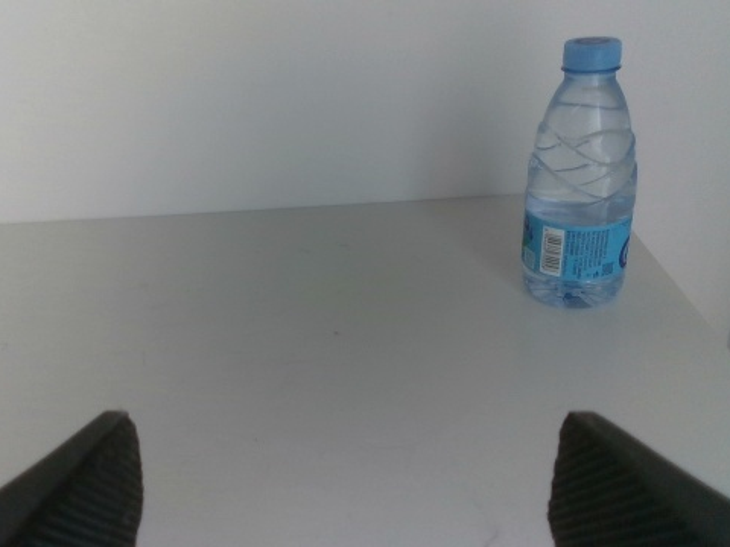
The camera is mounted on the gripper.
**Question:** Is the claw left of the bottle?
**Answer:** Yes

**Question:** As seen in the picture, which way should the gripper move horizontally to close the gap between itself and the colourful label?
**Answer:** Right

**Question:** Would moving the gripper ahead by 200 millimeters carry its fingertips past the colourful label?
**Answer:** No

